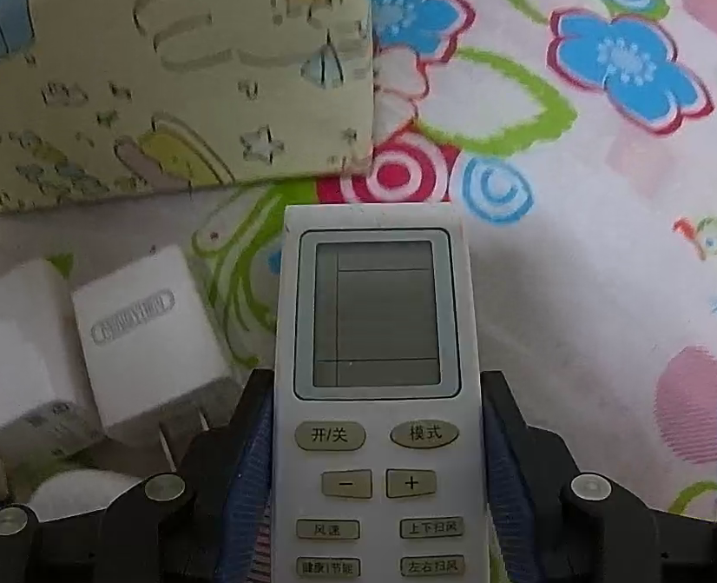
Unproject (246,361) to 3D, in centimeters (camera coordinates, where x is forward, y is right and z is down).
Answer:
(15.7, -3.3, 2.1)

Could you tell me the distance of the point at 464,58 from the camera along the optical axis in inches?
8.11

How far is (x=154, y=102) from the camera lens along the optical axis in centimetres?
13.8

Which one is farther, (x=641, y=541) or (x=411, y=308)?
(x=411, y=308)

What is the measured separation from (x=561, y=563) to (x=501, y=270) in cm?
10.9

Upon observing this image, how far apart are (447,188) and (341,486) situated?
0.366ft

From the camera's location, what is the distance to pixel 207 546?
7.2cm

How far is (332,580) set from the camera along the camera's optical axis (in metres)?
0.094

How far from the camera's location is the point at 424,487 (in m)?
0.099

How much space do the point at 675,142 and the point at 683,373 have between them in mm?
98

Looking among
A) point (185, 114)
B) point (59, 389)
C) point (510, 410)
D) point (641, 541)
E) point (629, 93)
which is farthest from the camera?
point (629, 93)

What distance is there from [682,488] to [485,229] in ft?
0.342

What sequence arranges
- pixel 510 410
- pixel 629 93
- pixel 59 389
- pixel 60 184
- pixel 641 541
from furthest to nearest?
pixel 629 93, pixel 60 184, pixel 59 389, pixel 510 410, pixel 641 541

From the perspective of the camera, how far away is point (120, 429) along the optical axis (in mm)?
128

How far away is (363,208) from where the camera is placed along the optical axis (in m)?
0.125

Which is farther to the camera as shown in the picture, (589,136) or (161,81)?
(589,136)

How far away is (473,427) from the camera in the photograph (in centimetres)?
10.4

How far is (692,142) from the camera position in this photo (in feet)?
0.594

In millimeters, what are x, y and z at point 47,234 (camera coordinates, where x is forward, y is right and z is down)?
(183, -122, -20)

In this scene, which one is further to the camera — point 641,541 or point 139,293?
point 139,293

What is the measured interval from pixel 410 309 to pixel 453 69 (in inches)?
5.20

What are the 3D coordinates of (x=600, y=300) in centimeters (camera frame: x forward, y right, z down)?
(15.7, 7.6, 0.4)

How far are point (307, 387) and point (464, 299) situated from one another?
39 mm
